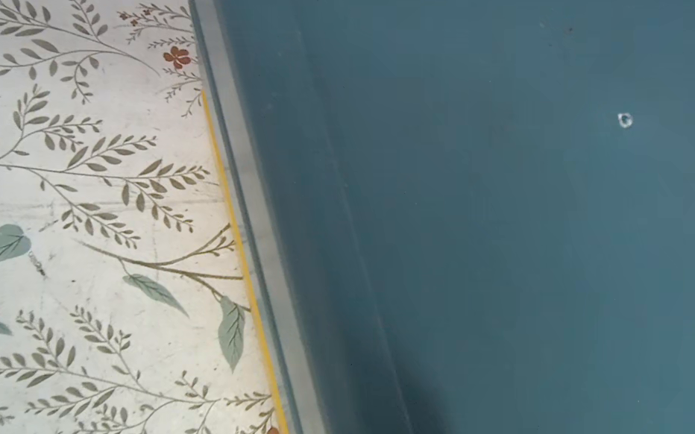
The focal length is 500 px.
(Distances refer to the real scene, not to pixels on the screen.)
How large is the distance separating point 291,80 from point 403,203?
33 mm

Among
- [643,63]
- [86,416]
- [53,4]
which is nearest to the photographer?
[643,63]

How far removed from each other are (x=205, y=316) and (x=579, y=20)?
250mm

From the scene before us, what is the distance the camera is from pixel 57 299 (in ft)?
0.961

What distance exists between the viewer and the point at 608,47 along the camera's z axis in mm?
130

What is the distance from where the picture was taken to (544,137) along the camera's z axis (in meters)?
0.119

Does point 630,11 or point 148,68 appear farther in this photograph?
point 148,68

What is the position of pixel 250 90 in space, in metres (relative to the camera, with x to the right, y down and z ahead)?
(-0.018, -0.023, 0.101)

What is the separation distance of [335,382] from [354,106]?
0.180 ft

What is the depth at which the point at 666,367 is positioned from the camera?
111 mm

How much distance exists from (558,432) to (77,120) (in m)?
0.307

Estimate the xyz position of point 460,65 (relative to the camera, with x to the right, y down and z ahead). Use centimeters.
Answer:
(2.8, -3.4, 11.9)

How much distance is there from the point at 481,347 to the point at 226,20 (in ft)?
0.268

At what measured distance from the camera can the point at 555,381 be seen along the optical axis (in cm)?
10.5

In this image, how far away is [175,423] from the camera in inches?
11.45

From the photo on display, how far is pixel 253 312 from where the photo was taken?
311mm

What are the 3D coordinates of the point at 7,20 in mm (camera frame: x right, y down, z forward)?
(-195, -108, 319)

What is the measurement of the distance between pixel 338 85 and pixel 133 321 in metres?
0.233

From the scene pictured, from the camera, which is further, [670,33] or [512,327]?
[670,33]

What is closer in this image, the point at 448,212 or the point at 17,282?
the point at 448,212

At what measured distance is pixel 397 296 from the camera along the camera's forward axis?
10.3 centimetres

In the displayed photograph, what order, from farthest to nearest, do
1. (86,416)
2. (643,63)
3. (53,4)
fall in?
(53,4) → (86,416) → (643,63)

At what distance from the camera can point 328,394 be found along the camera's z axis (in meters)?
0.089
